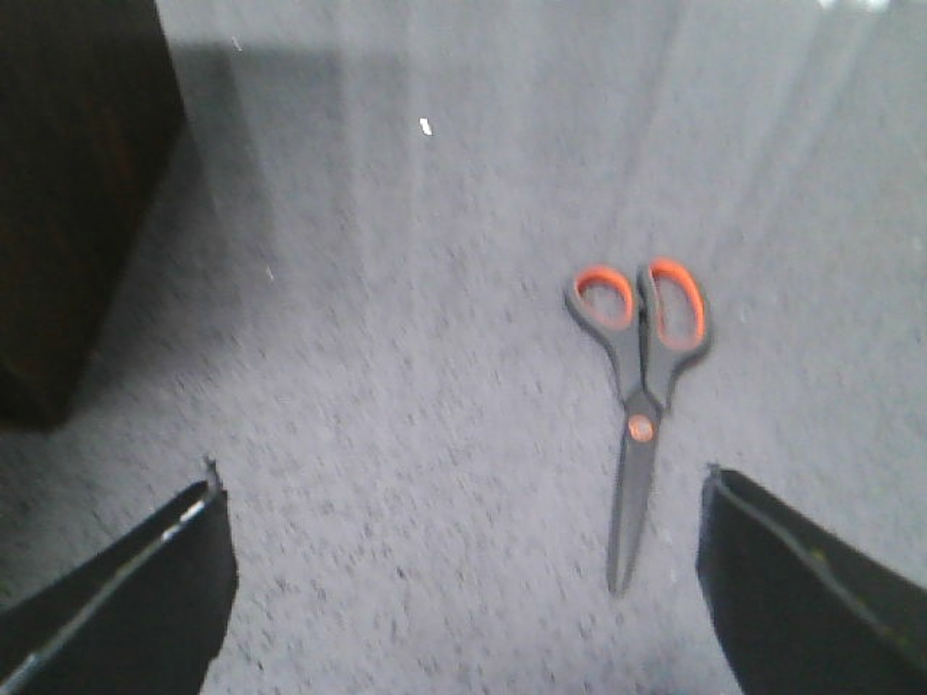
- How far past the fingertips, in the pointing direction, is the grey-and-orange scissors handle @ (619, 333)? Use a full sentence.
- Projected onto the approach axis, the distance from the fingertips to the grey-and-orange scissors handle @ (619, 333) comes to 24.8 cm.
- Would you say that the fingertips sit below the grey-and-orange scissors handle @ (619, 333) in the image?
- Yes.
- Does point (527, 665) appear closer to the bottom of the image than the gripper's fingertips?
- Yes.
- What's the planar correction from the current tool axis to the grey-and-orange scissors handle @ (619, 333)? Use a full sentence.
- The sideways and vertical offset from the gripper's axis to the grey-and-orange scissors handle @ (619, 333) is 8.2 cm to the right and 6.0 cm down.
